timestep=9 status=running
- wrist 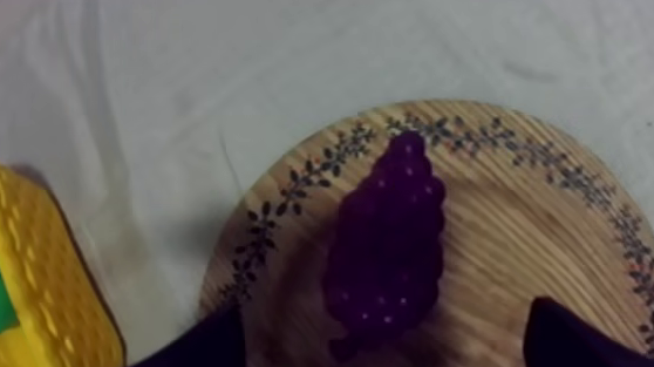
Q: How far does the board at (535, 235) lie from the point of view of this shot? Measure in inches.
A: 11.0
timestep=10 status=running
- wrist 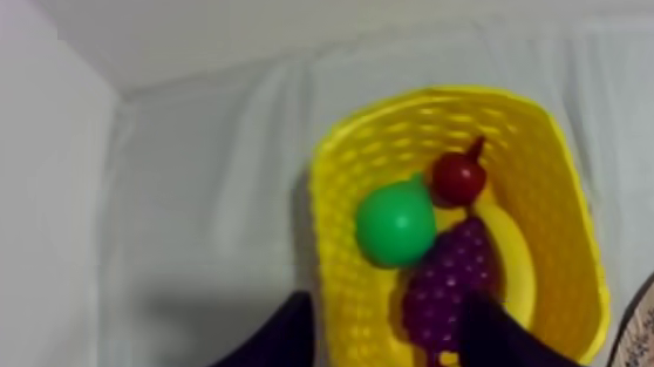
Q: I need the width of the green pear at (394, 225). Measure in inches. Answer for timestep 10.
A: 2.7
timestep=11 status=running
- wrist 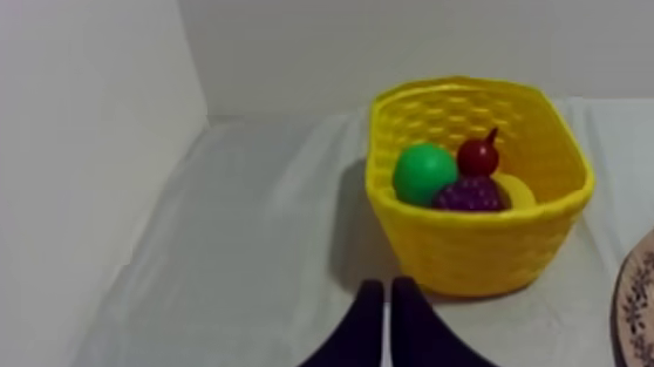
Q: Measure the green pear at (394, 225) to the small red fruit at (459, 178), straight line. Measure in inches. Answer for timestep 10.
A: 2.9
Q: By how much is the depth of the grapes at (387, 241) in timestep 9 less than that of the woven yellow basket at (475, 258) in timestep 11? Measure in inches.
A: 1.8
